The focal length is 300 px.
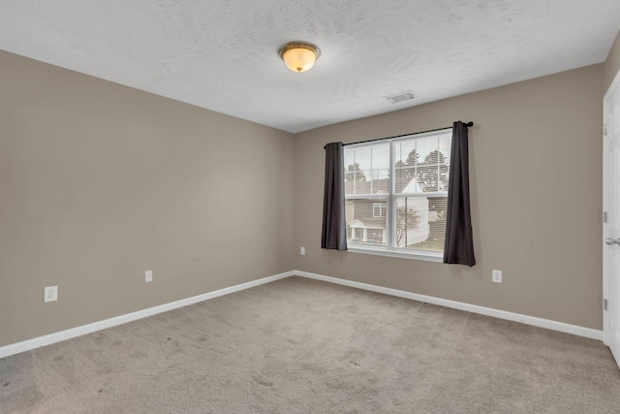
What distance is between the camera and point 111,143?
300 cm

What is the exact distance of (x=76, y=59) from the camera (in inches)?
101

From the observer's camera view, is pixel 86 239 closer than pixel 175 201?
Yes

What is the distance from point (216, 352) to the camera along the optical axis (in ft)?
8.01

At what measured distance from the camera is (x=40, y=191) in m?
2.58

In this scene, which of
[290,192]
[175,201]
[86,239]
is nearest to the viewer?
[86,239]

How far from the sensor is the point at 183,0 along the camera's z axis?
72.9 inches

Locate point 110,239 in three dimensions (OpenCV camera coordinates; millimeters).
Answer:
(-1977, 327, 3000)

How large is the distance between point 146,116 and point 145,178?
67 cm

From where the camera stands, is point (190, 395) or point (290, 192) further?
point (290, 192)

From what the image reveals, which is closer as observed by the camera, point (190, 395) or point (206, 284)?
point (190, 395)

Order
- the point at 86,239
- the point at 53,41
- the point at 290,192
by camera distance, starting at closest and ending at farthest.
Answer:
the point at 53,41 → the point at 86,239 → the point at 290,192

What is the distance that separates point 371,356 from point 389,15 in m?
2.47

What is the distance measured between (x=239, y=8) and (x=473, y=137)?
2.68 m

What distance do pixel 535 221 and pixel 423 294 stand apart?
4.68ft

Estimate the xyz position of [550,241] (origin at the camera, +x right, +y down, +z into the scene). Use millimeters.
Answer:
(2277, 330, 2857)

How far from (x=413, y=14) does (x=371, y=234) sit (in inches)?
112

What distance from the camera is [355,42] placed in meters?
2.31

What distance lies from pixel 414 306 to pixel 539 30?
2789 millimetres

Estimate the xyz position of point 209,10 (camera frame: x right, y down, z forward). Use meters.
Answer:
(-0.64, -1.26, 1.94)

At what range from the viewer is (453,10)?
6.37ft

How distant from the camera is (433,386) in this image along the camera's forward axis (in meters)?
1.98

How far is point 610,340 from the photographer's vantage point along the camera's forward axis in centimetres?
240
